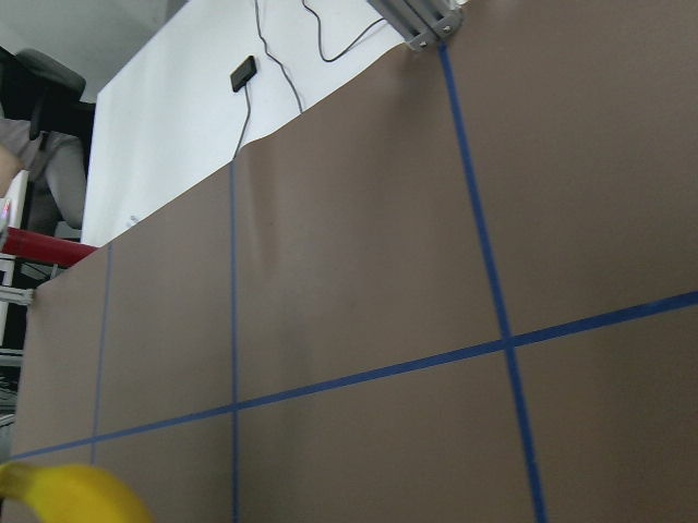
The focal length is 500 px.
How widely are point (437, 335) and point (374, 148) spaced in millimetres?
255

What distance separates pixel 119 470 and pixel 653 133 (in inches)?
35.57

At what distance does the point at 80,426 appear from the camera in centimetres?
96.8

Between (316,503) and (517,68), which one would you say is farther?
(316,503)

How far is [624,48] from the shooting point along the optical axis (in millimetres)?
466

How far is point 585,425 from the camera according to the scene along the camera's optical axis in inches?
16.52

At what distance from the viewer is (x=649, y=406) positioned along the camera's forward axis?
39.4 centimetres

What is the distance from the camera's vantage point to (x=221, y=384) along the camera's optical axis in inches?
28.72

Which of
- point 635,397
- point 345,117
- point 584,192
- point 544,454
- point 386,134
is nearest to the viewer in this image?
point 635,397

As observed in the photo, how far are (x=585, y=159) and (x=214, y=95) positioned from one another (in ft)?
2.962

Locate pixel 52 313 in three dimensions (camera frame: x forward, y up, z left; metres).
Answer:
(1.175, -0.125, 0.693)

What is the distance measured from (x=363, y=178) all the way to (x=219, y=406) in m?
0.384

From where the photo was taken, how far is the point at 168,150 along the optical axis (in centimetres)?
122.4

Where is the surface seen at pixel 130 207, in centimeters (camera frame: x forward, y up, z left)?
(128.7, 13.4, 56.0)

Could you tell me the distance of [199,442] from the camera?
734mm

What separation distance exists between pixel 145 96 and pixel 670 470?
4.664 feet

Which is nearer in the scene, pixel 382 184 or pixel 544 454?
pixel 544 454

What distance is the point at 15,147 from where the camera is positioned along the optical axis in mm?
2230

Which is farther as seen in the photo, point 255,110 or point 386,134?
point 255,110

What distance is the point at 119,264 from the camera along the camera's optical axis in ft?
3.332

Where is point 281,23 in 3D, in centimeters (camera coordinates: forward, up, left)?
(103.3, 48.6, 13.8)

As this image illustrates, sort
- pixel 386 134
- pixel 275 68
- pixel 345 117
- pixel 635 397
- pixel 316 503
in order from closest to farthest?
pixel 635 397, pixel 316 503, pixel 386 134, pixel 345 117, pixel 275 68

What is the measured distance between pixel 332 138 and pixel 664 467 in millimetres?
523
